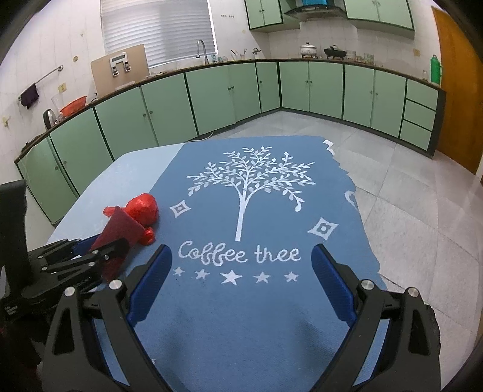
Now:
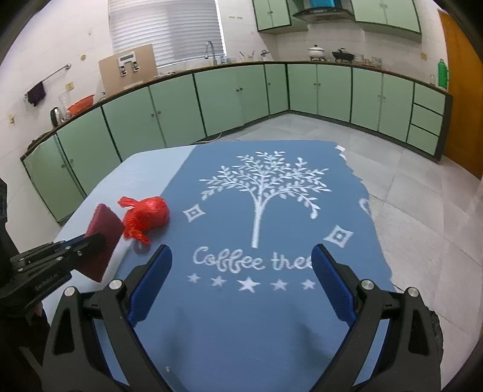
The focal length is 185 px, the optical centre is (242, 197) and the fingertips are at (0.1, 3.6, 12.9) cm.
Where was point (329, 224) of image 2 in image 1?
[314, 217]
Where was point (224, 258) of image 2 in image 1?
[208, 251]
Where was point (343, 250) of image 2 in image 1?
[327, 243]
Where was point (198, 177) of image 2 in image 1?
[185, 174]
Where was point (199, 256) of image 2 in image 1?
[184, 250]
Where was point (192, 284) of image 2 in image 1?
[177, 277]
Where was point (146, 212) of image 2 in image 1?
[136, 209]
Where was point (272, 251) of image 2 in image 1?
[256, 244]
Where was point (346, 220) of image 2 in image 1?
[331, 213]
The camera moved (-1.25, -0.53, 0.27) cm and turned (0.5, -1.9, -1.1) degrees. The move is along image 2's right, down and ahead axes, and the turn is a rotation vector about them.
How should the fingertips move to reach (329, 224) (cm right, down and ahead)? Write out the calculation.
Same point in image 1: (314, 217)
Lens distortion: small
With the camera's turn undone = (314, 217) rotated by (-0.5, 1.9, 1.1) degrees = (321, 220)
Disparity in x = 321 - 329 = -8 px, too small to triangulate
Depth ≈ 20.0 cm
Right of the camera ≈ 10.3 cm
Down from the camera ≈ 3.2 cm
From the fingertips = (right, down, depth) - fingertips = (10.3, 3.2, 20.0) - (0.1, 3.6, 12.9) = (10.2, -0.4, 7.1) cm
Would the fingertips close on that exact spot? no
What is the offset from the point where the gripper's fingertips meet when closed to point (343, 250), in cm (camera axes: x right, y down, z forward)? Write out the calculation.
Same point in image 1: (327, 243)
Lens distortion: too large to triangulate
Depth ≈ 16.8 cm
Right of the camera ≈ 10.6 cm
Down from the camera ≈ 5.6 cm
From the fingertips = (right, down, depth) - fingertips = (10.6, 5.6, 16.8) - (0.1, 3.6, 12.9) = (10.5, 2.0, 3.9) cm
Would the fingertips close on that exact spot? no
